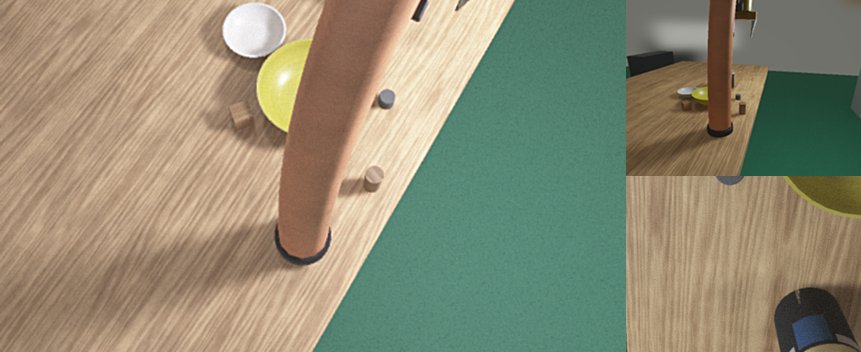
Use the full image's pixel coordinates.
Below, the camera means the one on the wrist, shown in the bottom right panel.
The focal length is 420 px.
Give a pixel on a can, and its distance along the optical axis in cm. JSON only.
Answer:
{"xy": [818, 348], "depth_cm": 35.9}

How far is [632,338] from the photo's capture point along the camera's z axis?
0.474m

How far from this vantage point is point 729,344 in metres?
0.484

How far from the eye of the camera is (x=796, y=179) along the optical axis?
0.360 metres

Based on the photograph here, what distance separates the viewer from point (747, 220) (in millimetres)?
419

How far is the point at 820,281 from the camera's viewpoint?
1.487 ft
